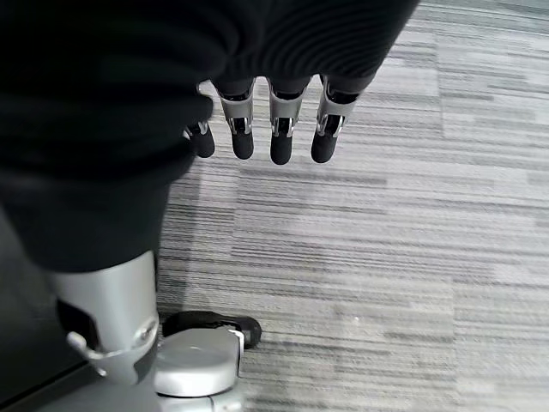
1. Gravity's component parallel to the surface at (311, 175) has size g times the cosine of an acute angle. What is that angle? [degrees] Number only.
90
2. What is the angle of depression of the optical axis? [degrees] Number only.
76
